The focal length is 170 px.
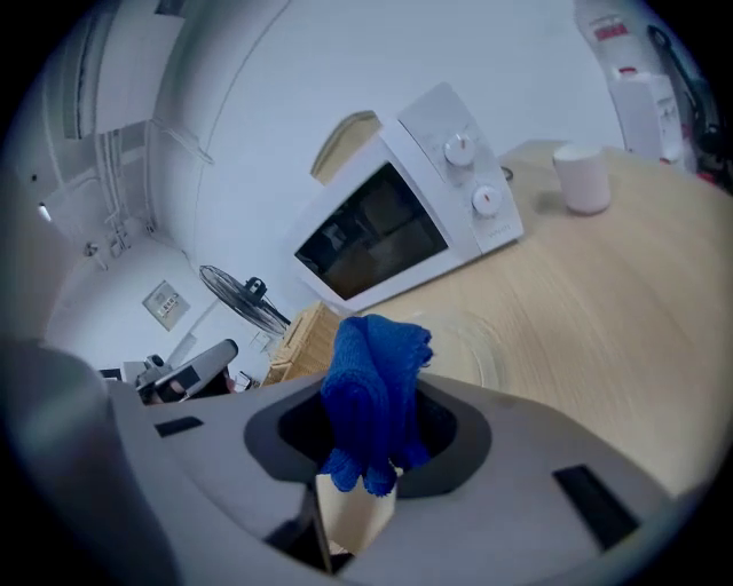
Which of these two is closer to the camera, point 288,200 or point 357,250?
point 357,250

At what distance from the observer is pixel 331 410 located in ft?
0.240

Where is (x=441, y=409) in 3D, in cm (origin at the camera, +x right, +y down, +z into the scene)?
(3.2, 5.2, 6.3)

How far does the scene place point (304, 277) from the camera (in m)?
0.412

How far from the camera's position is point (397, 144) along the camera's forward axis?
0.192 m

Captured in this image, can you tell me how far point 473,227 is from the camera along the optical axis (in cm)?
23.9

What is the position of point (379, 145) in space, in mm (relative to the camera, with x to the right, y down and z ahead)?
(17, -198, 199)

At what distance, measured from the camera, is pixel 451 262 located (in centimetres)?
29.3

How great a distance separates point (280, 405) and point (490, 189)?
315 mm

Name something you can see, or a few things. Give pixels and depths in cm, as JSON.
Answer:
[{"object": "folded blue cloth", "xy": [372, 388], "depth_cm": 7.2}, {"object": "faint disc", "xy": [464, 341], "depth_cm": 21.0}]

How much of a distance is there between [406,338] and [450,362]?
5.97 inches

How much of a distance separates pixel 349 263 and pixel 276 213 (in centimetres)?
119.1

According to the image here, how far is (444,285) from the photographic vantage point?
310 millimetres

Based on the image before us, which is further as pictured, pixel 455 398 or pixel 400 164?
pixel 400 164

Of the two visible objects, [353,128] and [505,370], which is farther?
[353,128]

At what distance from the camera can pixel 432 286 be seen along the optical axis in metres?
0.335

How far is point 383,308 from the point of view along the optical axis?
407 millimetres

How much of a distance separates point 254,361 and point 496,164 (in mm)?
3445
